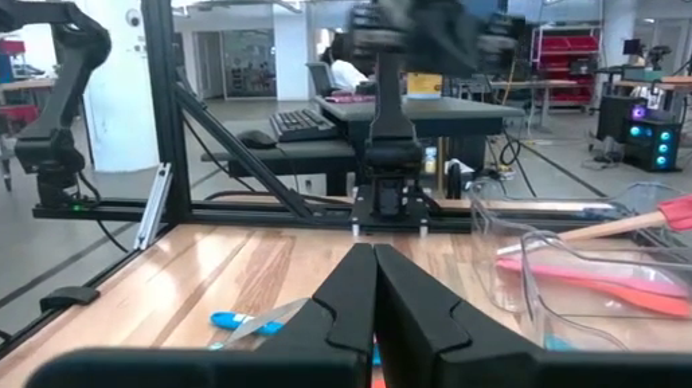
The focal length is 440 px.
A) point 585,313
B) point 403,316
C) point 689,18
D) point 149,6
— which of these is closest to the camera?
point 403,316

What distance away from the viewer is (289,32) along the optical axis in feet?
16.147

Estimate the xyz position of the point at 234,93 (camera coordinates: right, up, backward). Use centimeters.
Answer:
(-129.5, 116.7, -501.3)

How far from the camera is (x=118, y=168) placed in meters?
3.946

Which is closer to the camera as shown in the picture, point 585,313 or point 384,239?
point 585,313

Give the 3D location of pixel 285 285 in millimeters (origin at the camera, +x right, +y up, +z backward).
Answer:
(-75, -112, -539)

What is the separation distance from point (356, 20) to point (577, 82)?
17.853 feet

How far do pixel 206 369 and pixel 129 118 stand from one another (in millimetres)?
4272

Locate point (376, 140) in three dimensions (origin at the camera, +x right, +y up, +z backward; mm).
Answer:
(47, 83, -676)

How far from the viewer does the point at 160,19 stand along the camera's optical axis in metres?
0.644

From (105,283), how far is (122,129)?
3.763 metres

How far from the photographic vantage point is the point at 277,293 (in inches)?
20.50

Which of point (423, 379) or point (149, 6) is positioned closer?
point (423, 379)

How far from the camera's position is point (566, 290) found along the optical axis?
0.526 metres

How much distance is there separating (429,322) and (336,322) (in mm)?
14

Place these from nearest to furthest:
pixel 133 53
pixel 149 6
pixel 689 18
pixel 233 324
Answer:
pixel 233 324 → pixel 149 6 → pixel 133 53 → pixel 689 18

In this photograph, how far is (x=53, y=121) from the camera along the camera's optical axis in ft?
2.325

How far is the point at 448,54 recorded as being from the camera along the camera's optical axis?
1.340 feet

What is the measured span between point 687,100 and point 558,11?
1.615 meters

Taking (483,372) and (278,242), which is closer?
(483,372)

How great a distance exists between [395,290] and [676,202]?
56.7 cm

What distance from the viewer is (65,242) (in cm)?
266.1

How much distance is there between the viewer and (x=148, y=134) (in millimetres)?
3823
